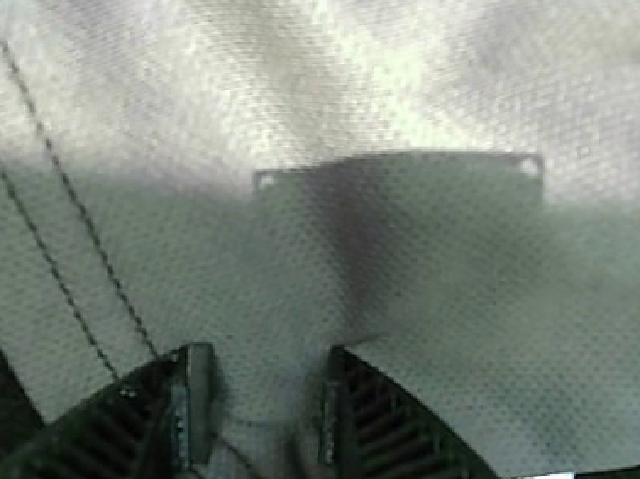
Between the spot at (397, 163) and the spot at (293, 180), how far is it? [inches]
0.7 in

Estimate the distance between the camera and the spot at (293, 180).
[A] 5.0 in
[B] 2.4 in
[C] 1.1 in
[A] 5.0 in

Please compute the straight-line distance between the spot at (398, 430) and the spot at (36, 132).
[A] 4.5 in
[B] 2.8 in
[B] 2.8 in

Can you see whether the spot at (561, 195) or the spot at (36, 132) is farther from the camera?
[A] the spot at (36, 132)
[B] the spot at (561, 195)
[B] the spot at (561, 195)

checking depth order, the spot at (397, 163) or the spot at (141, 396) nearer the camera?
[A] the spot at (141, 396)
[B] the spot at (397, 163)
[A] the spot at (141, 396)

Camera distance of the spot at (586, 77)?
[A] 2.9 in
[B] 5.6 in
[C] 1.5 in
[B] 5.6 in

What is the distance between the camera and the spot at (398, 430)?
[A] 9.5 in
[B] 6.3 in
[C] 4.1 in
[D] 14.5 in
[C] 4.1 in

